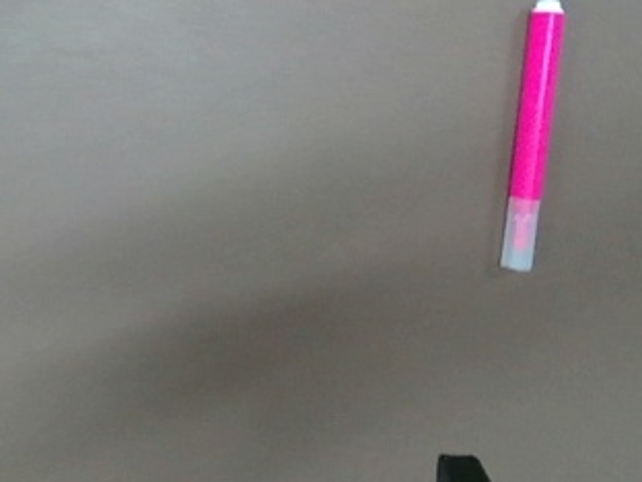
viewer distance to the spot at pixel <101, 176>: 14.3 inches.
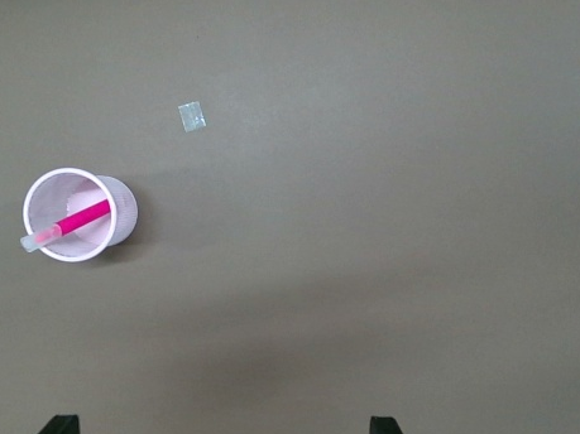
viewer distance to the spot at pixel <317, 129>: 21.5 inches.
